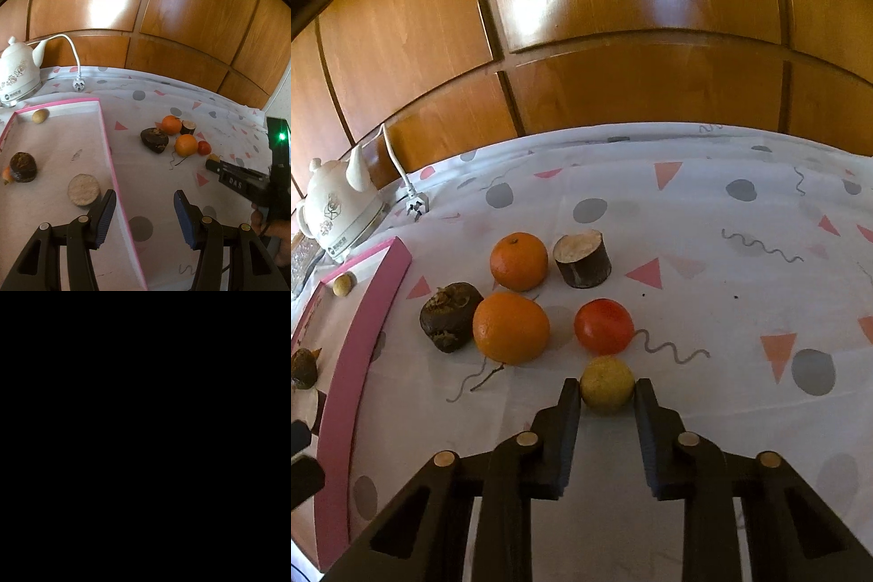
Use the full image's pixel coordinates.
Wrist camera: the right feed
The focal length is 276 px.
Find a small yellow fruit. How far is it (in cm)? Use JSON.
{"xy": [607, 383], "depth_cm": 11.0}
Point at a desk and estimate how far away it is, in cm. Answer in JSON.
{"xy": [702, 224], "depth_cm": 19.6}
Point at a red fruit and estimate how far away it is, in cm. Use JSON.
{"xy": [605, 326], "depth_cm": 13.2}
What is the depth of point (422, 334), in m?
0.165
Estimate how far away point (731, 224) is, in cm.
19.3
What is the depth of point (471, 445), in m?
0.117
